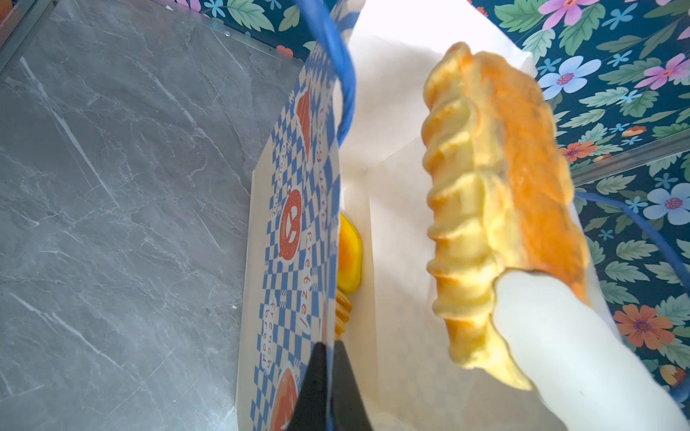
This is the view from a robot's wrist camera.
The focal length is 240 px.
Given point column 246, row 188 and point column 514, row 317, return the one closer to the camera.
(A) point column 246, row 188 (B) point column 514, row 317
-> (B)
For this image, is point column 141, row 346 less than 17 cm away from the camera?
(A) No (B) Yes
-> (A)
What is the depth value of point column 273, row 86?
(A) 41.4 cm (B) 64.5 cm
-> (A)
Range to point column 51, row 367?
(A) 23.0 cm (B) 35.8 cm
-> (A)
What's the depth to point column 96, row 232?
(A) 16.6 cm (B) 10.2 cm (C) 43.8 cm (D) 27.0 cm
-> (D)
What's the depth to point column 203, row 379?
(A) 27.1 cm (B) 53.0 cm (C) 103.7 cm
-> (A)
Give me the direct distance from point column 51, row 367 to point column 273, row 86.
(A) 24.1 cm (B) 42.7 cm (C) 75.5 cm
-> (B)
